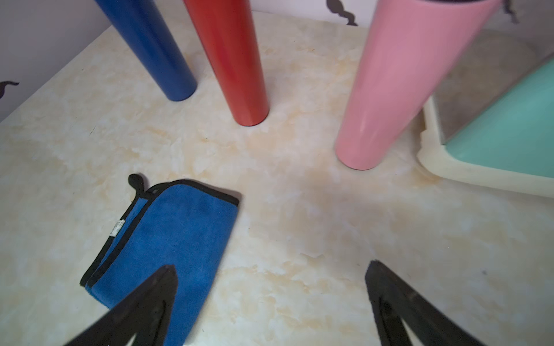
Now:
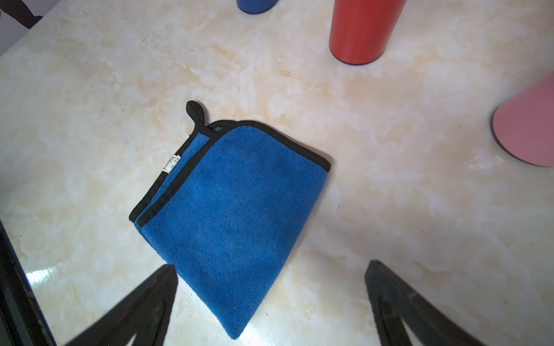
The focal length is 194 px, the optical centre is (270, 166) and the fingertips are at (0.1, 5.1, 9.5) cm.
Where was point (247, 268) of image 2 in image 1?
[182, 295]
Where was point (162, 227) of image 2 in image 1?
[110, 283]
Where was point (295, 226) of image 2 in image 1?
[215, 251]
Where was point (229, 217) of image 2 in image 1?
[165, 259]
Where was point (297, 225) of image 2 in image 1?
[216, 250]
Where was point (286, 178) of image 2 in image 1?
[207, 216]
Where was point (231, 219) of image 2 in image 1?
[167, 260]
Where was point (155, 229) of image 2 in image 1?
[104, 286]
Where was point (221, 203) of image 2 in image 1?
[159, 249]
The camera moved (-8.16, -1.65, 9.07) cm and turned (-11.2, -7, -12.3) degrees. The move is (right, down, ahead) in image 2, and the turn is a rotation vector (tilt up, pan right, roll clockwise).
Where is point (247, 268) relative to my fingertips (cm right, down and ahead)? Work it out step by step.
Match in image 1: (182, 295)
Lens distortion: small
Without the rotation = (182, 295) rotated by (11.2, 7, 12.3) degrees = (198, 226)
Parallax in x = 198 - 247 = -49 px
Pixels from centre = 198 - 270 = -72 px
Depth = (focal length · move right - pixels from centre · move ahead) / parallax = (194 · (-8.16) - (-72) · 9.07) / (-49) = (-1583.04 - (-653.04)) / (-49) = -930 / (-49) = 19.0 cm
Right of the camera ≈ -2.2 cm
Down from the camera ≈ 9.3 cm
Offset = (right, down, depth) - fingertips = (-2.2, 9.3, 19.0) - (0.1, 5.1, 9.5) = (-2.3, 4.2, 9.5) cm
Between the fingers? no
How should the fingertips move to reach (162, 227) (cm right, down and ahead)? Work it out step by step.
Match in image 1: (110, 283)
Lens distortion: small, but non-square pixels can throw off triangulation
Depth ≈ 20.8 cm
Right of the camera ≈ -11.6 cm
Down from the camera ≈ 6.1 cm
Offset = (right, down, depth) - fingertips = (-11.6, 6.1, 20.8) - (0.1, 5.1, 9.5) = (-11.7, 1.0, 11.3) cm
Between the fingers? no
